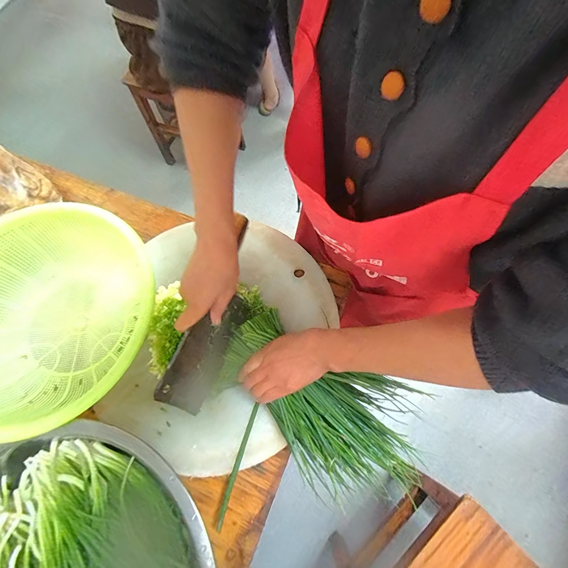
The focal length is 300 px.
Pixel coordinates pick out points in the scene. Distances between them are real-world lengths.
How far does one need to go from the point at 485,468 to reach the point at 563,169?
134.2 cm

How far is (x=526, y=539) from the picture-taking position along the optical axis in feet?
3.351

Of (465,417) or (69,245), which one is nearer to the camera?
(69,245)

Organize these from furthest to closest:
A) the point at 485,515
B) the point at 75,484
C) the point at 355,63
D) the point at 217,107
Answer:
the point at 485,515 → the point at 75,484 → the point at 217,107 → the point at 355,63

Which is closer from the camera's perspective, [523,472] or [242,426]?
[242,426]

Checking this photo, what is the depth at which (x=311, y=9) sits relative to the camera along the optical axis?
0.182 meters

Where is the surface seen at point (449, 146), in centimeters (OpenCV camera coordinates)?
(9.2, -7.6, 16.6)

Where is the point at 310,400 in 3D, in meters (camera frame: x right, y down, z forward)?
(0.036, 0.157, 0.401)

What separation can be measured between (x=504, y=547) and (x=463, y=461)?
0.507m

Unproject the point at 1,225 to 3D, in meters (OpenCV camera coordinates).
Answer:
(-0.441, -0.091, 0.467)

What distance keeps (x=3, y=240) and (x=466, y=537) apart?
3.438 ft

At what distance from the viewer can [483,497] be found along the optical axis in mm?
1069

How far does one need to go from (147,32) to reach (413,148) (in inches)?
53.69

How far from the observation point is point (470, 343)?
0.241 m

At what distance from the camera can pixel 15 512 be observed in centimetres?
37.0

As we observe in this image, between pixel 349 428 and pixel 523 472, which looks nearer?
pixel 349 428

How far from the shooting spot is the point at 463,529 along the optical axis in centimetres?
64.5

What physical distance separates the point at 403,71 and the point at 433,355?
221 mm

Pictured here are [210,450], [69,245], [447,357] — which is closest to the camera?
[447,357]

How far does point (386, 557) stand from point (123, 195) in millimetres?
1096

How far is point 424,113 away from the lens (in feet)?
0.546

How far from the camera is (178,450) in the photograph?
43.0 cm

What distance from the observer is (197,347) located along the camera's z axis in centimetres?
38.6
